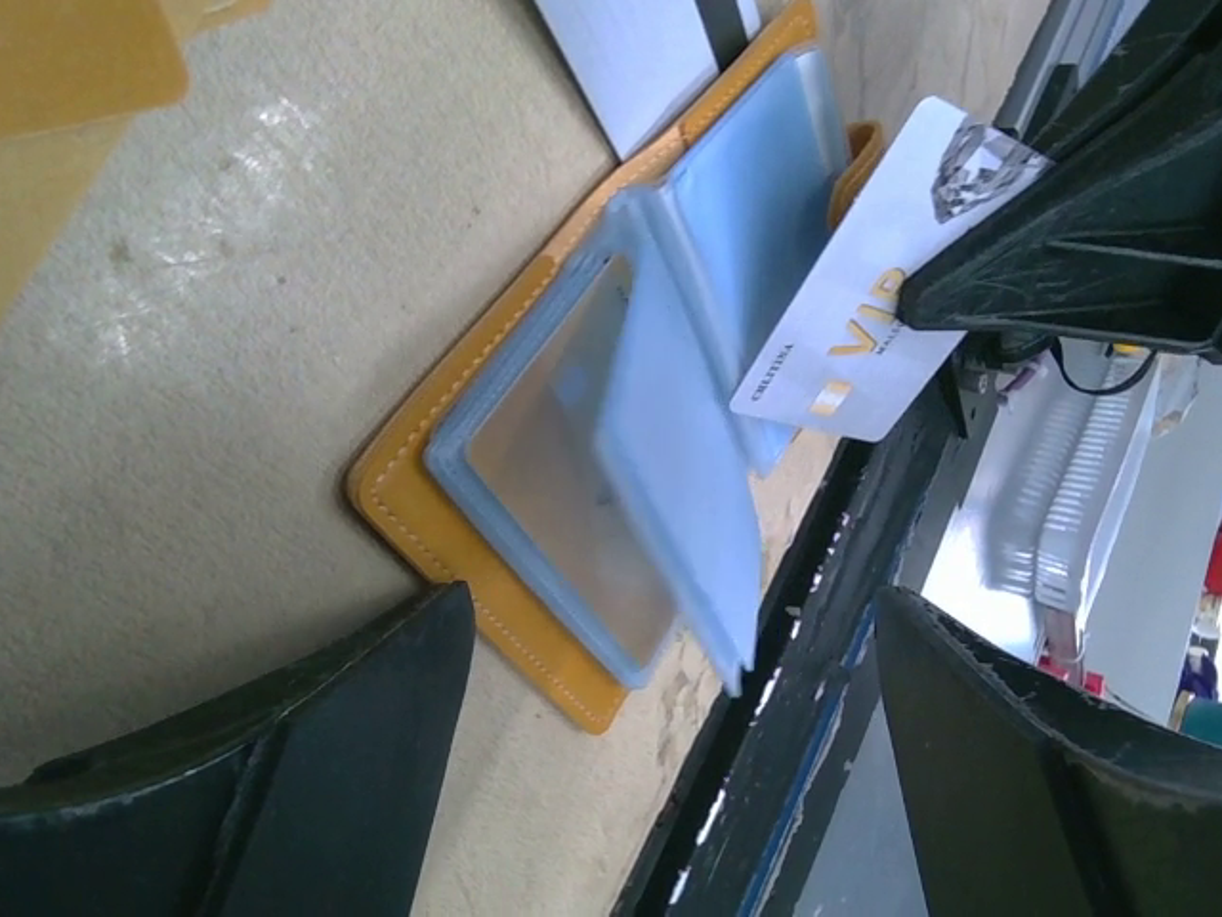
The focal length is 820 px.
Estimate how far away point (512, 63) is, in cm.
14.2
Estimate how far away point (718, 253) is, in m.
0.186
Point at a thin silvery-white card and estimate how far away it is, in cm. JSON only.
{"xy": [844, 367], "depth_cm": 21.3}
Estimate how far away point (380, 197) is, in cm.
12.7
